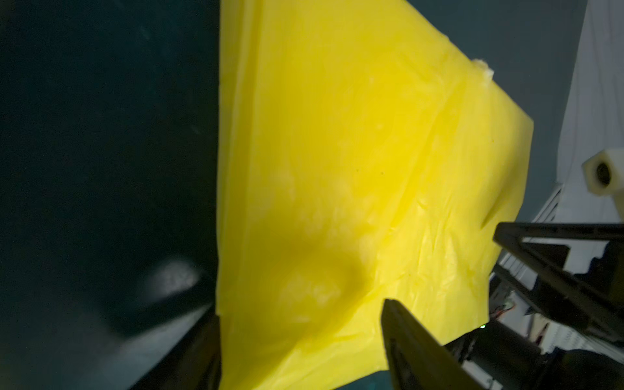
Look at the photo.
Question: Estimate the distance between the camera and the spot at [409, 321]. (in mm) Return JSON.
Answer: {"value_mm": 77}

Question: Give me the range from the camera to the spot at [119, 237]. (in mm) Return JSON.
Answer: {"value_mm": 71}

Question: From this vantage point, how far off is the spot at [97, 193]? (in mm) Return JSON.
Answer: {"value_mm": 66}

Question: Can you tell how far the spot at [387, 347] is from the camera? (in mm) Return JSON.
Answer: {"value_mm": 86}

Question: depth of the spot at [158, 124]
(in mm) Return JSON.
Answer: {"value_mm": 69}

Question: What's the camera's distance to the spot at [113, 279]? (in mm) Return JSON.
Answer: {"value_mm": 73}

